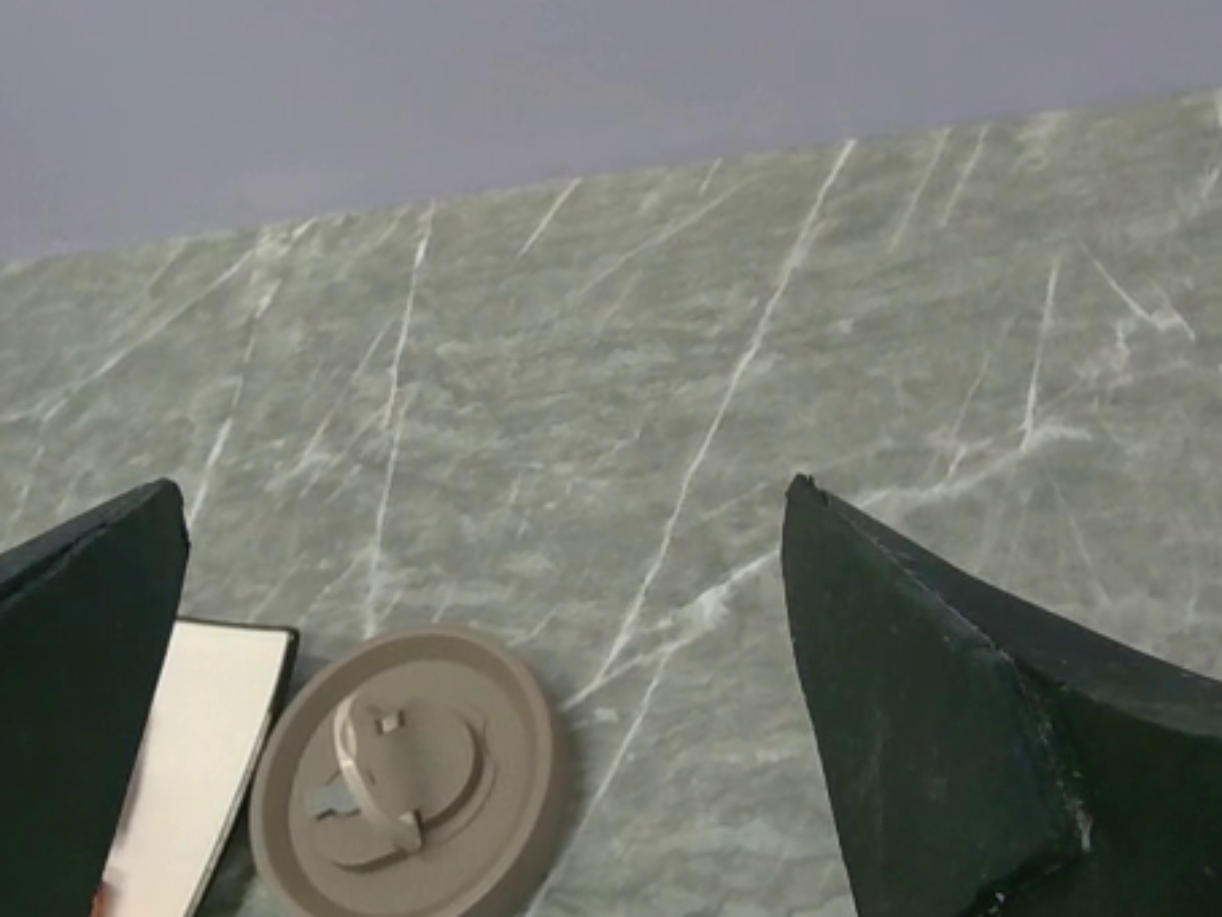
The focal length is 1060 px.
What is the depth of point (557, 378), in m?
0.499
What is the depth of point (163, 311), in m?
0.663
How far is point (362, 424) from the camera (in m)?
0.524
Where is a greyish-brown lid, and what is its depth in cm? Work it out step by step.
Pixel: (414, 788)
Opposite edges: (283, 899), (542, 692)
Apparent span = sqrt((542 - 283)^2 + (899 - 692)^2) = 332 px
Physical span ≈ 11.0 cm
Depth = focal length * physical span / apparent span = 1060 * 11.0 / 332 = 35.1 cm
